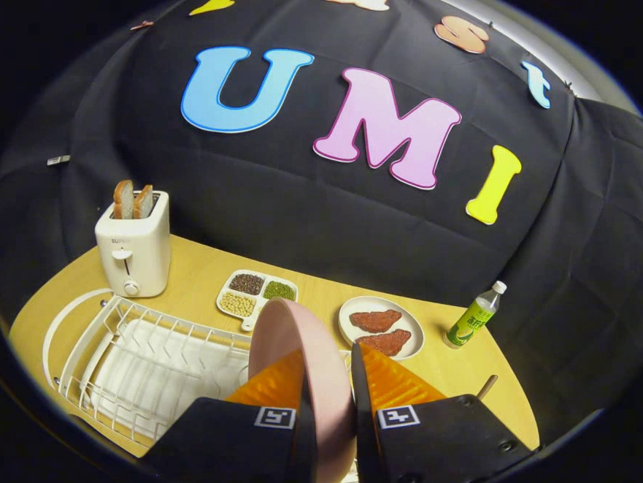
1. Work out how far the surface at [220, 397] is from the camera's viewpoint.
roughly 0.236 metres
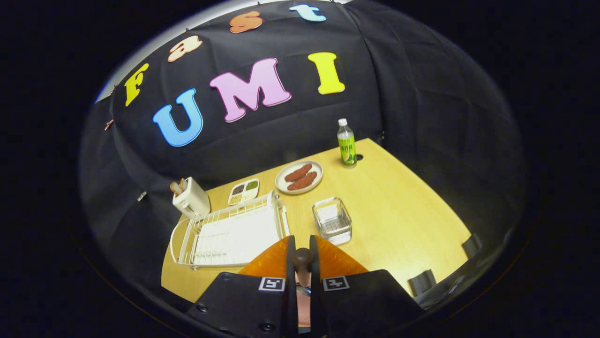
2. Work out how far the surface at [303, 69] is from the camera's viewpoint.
roughly 0.590 metres
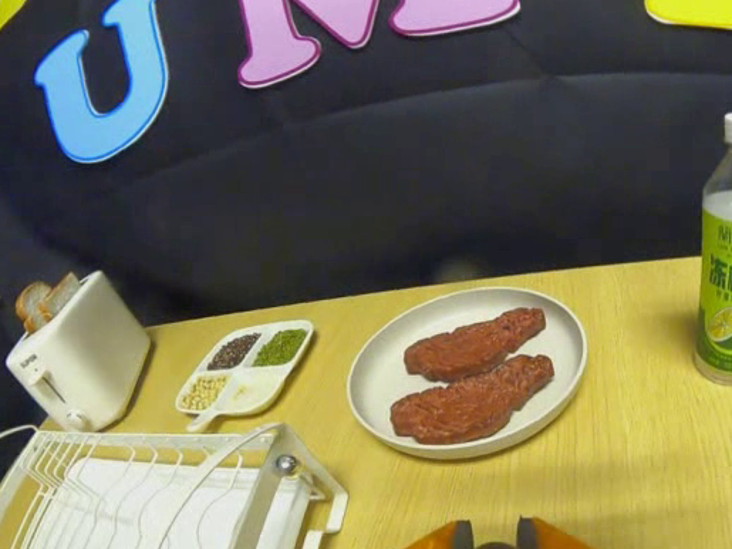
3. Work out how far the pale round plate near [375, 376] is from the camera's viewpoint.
roughly 0.389 metres
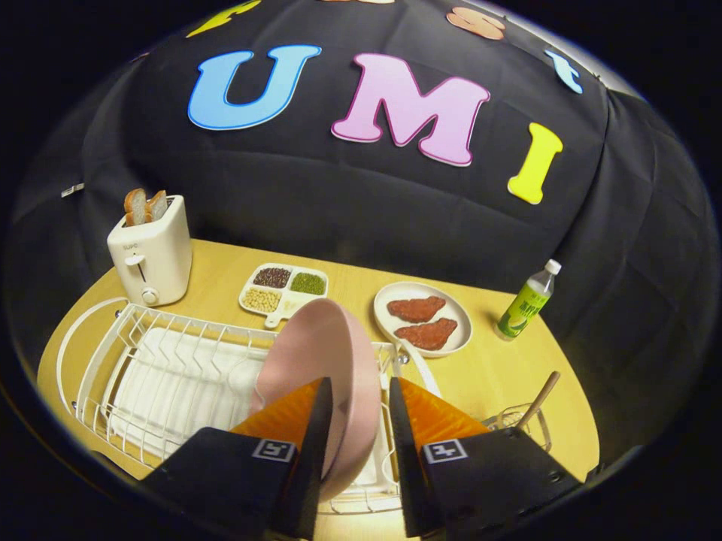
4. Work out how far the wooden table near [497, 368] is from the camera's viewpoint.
roughly 0.361 metres
